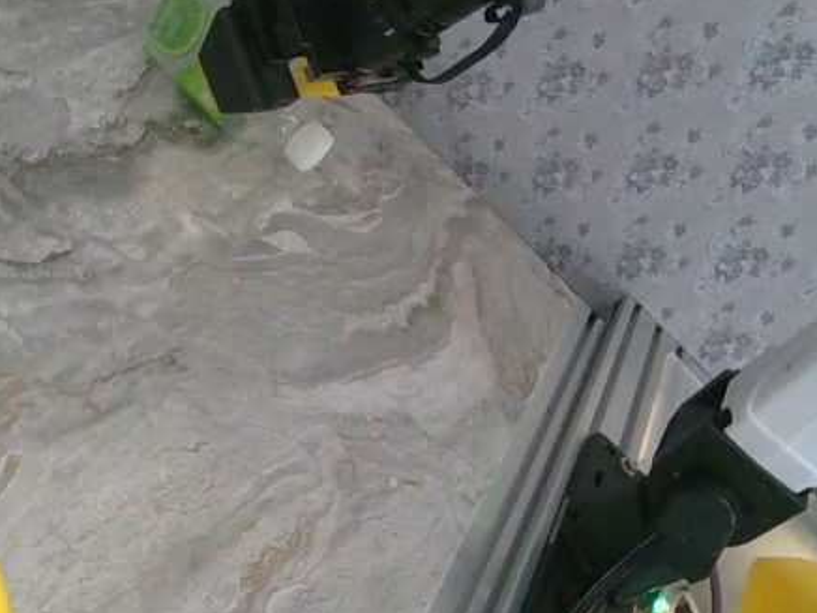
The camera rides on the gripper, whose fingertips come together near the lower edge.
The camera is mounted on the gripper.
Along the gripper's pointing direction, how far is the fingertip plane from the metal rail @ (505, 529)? The forward offset of the metal rail @ (505, 529) from the gripper's fingertips along the approach axis is 29 cm.
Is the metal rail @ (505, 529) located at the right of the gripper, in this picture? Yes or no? yes
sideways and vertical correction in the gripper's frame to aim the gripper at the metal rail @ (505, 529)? The sideways and vertical offset from the gripper's axis to the metal rail @ (505, 529) is 8 cm right and 24 cm down.
